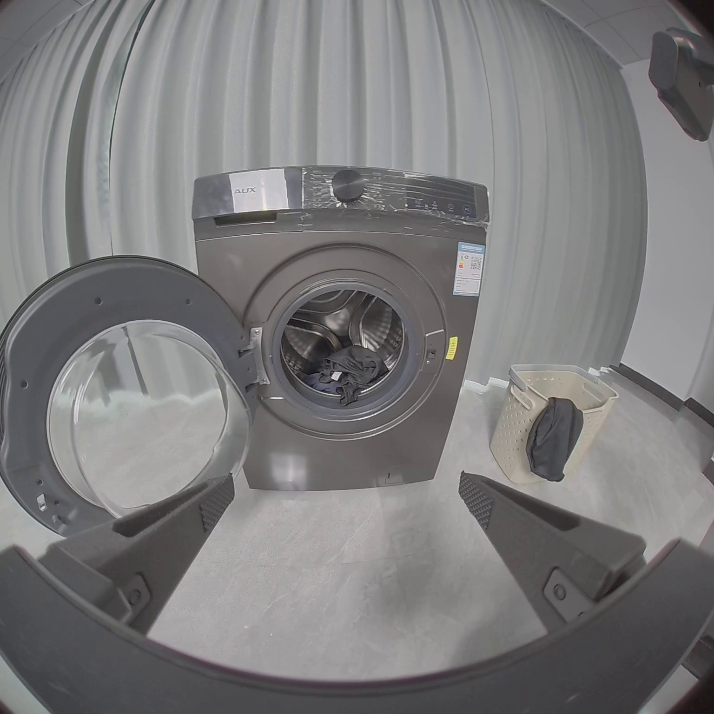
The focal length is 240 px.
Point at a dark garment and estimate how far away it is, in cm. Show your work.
Position in the image: (355, 365)
Endpoints: (330, 355), (360, 389)
Span in the image = √((360 − 330)² + (389 − 355)²) = 45 px
Physical span ≈ 13.1 cm
Depth = focal length × physical span / span in the image = 240 × 13.1 / 45 = 69.9 cm
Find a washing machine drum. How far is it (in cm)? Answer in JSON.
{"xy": [120, 395], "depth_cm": 106.1}
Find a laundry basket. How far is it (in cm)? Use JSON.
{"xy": [532, 390], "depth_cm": 59.3}
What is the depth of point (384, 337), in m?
0.742
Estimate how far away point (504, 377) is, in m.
1.302
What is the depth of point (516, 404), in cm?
67.4
